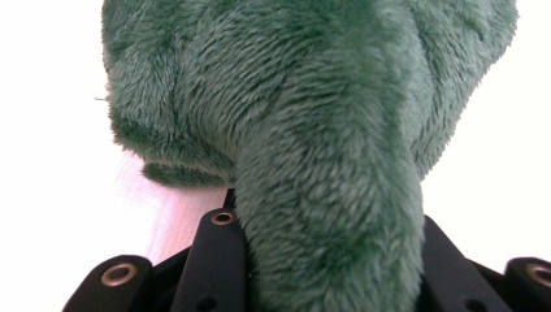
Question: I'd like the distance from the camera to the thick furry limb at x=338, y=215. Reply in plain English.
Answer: The thick furry limb at x=338, y=215 appears at a camera distance of 6.0 cm.

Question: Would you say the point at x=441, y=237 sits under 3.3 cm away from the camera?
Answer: no

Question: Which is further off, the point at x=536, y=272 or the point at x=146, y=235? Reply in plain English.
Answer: Between the point at x=536, y=272 and the point at x=146, y=235, the one lying at greater depth is the point at x=146, y=235.

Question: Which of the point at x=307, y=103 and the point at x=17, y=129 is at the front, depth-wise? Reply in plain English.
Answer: Comparing how far the point at x=307, y=103 and the point at x=17, y=129 are from the camera, the nearer is the point at x=307, y=103.

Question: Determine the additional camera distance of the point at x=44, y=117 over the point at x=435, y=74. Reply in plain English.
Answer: Seen from the camera, the point at x=44, y=117 lies further off than the point at x=435, y=74 by about 7.3 cm.

